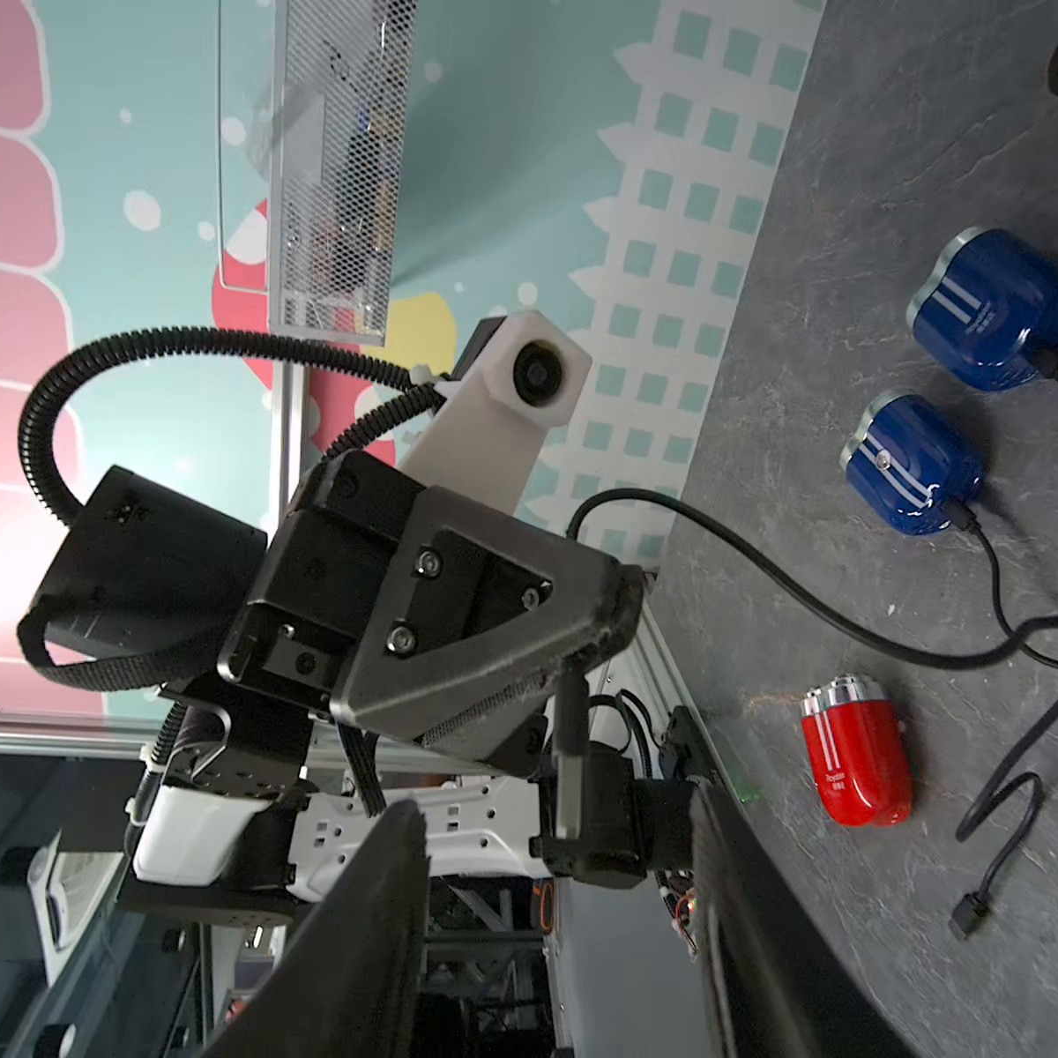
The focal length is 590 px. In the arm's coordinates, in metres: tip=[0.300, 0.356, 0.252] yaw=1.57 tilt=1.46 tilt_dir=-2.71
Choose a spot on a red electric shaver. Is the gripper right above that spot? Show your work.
Red electric shaver: pixel (855, 763)
Spot straight below the gripper: right of the picture
Error right in the picture ≈ -0.168 m
Error up in the picture ≈ 0.078 m
Picture right, in the arm's axes = (cos(yaw), sin(yaw)) = (cos(1.57), sin(1.57)) = (0.001, 1.000)
Picture up, in the arm's axes = (-sin(yaw), cos(yaw)) = (-1.000, 0.001)
Move = error right * picture right + error up * picture up = -0.168 * (0.001, 1.000) + 0.078 * (-1.000, 0.001) = (-0.078, -0.168) m
Goal = tip + move = (0.300, 0.356) + (-0.078, -0.168) = (0.222, 0.188) m
Length of the move = sqrt((-0.078)^2 + (-0.168)^2) = 0.185 m
Lined up (within 0.02 m)? 0.185 >= 0.02, so no
